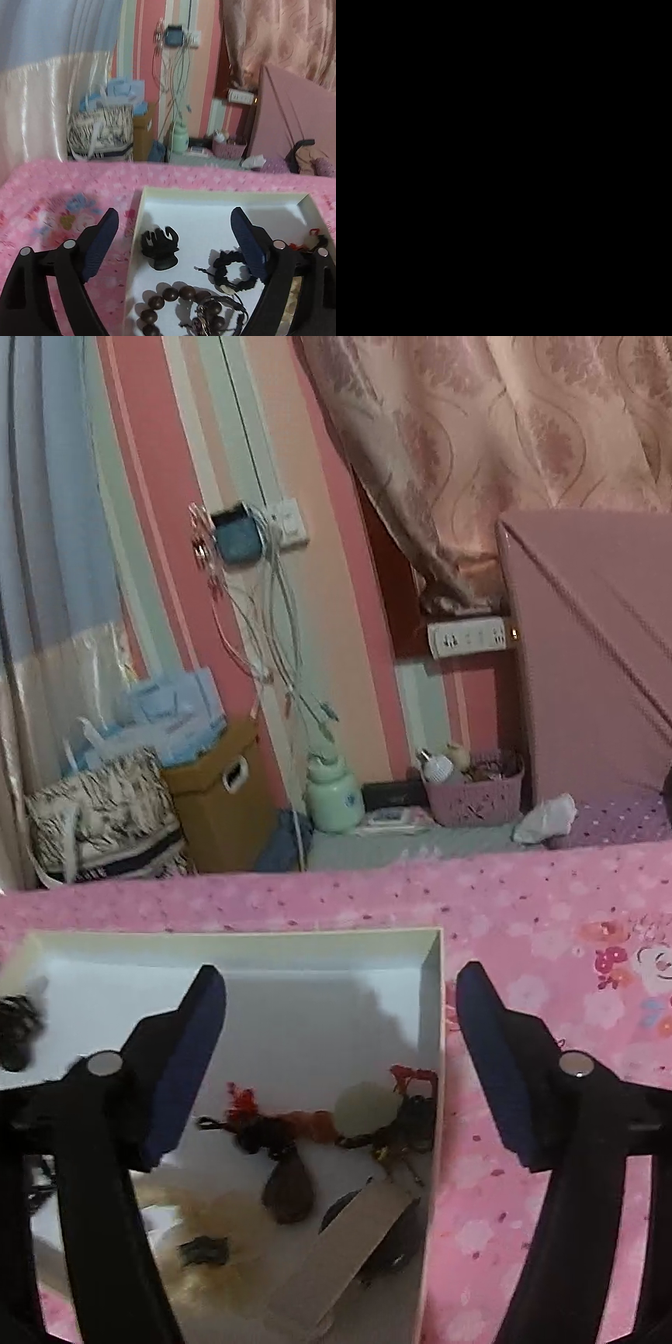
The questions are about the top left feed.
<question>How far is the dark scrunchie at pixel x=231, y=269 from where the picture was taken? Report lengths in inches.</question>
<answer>7 in</answer>
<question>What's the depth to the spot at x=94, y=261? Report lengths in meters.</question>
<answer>0.07 m</answer>
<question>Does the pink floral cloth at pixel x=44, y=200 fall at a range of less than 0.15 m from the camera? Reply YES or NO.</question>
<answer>NO</answer>
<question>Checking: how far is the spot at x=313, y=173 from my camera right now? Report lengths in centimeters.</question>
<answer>69 cm</answer>
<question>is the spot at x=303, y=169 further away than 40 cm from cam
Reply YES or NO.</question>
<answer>YES</answer>
